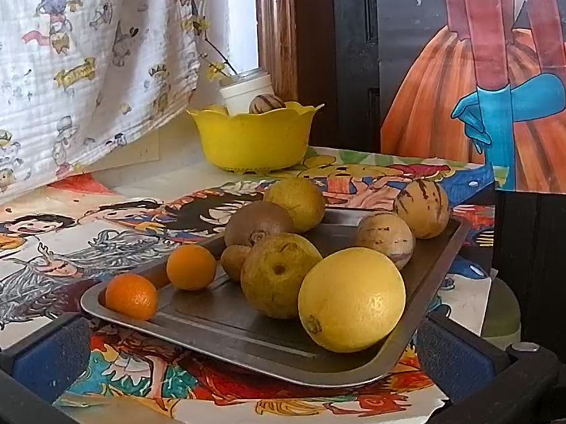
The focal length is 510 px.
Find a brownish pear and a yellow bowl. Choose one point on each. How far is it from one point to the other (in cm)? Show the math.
Brownish pear: pixel (280, 274), depth: about 27.9 cm
Yellow bowl: pixel (253, 136), depth: about 73.5 cm
Offset in the image plane: about 13.1 cm
Depth offset = 73.5 - 27.9 = 45.6 cm
Straight-line distance = sqrt(offset in the image plane^2 + depth offset^2) = sqrt(13.1^2 + 45.6^2) = 47.4 cm
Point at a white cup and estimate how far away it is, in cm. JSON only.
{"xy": [245, 89], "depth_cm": 75.4}
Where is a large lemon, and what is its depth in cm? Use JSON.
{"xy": [351, 299], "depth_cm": 23.9}
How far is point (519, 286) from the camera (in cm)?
100.2
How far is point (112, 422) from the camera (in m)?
0.198
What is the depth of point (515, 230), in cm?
98.2
